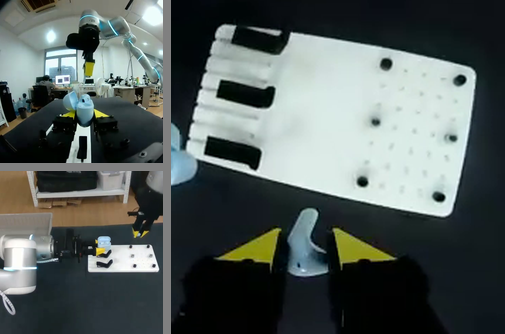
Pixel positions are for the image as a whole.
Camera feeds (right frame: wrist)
To fit around the board at [352, 113], the fingers should spread 6 inches.
From where the picture was taken, the board at [352, 113] is about 12 inches away.
